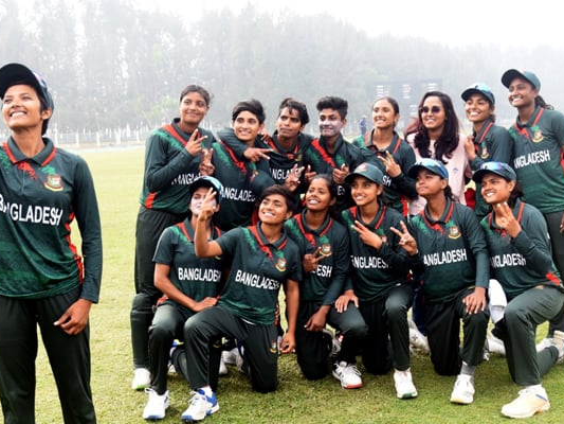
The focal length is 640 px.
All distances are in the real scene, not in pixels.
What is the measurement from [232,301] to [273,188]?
35.8 inches

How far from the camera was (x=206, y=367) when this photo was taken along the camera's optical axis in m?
4.52

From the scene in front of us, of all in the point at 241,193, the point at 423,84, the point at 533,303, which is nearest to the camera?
the point at 533,303

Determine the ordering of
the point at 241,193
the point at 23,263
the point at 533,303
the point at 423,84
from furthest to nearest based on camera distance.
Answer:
the point at 423,84, the point at 241,193, the point at 533,303, the point at 23,263

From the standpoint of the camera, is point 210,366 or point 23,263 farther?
point 210,366

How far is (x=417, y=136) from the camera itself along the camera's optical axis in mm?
5715

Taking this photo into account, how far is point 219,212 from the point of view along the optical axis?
17.8 ft

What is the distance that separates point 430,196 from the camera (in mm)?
4968

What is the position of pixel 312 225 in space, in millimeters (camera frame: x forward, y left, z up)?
(5275, -251, -108)

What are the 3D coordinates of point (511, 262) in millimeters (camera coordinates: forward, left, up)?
(4791, -1698, -372)

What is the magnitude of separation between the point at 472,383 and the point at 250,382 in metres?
1.66

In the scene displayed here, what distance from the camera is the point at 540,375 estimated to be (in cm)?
464

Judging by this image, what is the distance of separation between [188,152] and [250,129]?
675 millimetres

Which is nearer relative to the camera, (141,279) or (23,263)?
(23,263)

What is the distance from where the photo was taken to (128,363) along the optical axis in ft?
18.0

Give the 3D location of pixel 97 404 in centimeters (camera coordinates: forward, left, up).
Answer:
(460, 133, -138)

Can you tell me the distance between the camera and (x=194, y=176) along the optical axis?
17.0ft

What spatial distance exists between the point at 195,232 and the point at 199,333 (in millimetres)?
726

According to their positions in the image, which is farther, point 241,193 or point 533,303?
point 241,193

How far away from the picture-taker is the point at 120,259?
31.7 feet

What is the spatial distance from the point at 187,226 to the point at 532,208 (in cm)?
258

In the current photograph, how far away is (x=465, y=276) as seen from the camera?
492cm

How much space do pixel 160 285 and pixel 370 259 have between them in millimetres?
1705
